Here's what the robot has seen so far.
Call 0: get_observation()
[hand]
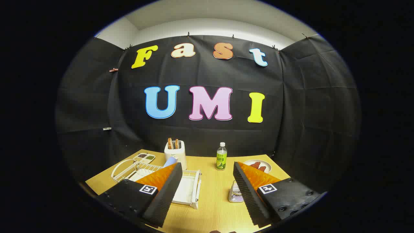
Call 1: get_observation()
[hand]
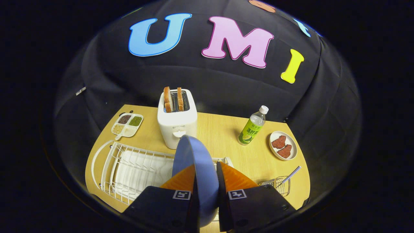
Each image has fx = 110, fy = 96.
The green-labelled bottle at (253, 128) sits thirty-seven centimetres from the camera.
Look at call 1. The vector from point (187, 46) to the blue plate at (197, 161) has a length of fifty-one centimetres.
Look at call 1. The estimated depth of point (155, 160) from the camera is thirty-one centimetres.
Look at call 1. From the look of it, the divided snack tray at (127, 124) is thirty-nine centimetres from the camera.
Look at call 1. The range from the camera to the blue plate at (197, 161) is eleven centimetres.
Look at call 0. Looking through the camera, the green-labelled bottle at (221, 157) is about fifty-seven centimetres away.
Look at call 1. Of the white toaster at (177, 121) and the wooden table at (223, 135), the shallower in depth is the white toaster.
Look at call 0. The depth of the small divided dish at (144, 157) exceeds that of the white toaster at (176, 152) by ten centimetres.
